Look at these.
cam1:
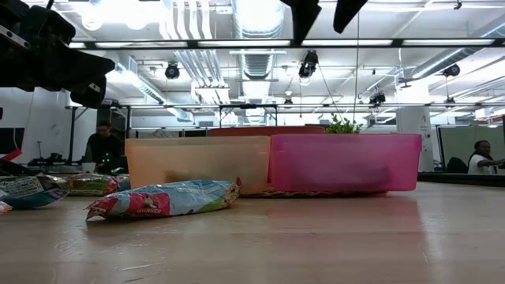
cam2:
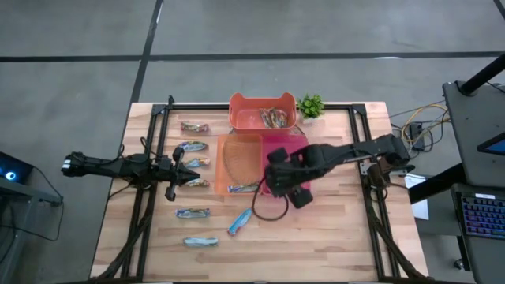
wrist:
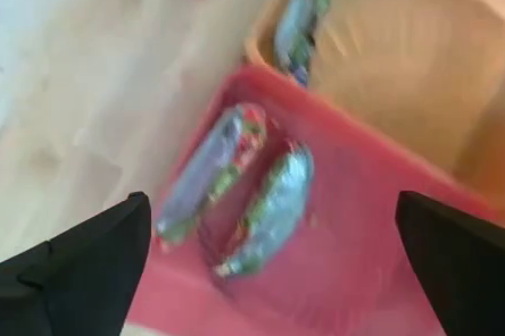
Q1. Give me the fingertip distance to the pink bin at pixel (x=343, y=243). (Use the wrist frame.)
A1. My estimate: 259 mm.

